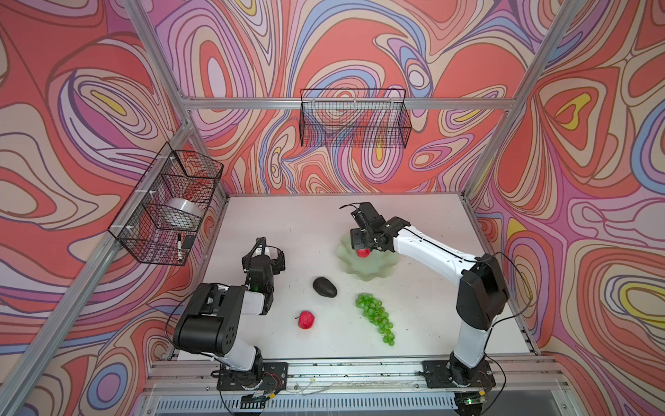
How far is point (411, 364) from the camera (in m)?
0.786
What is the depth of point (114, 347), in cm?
63.7
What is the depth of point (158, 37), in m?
0.766
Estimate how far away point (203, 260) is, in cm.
105.7
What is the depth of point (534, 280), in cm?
85.6
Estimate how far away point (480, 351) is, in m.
0.599
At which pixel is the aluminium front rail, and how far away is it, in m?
(163, 375), 0.757 m
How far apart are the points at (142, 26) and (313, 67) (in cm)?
49.5
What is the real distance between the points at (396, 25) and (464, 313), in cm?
83.0
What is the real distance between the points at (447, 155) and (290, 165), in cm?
70.6
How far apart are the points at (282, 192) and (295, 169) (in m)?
0.151
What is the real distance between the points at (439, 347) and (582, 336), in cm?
37.4
